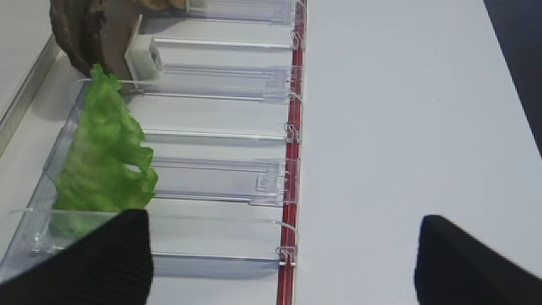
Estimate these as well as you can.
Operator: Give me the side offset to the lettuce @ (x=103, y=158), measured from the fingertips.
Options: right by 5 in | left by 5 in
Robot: left by 5 in
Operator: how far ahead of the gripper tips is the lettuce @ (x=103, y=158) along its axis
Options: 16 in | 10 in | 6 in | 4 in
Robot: 6 in
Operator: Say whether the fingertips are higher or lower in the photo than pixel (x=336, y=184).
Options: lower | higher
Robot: lower
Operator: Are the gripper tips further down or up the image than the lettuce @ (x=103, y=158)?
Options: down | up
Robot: down
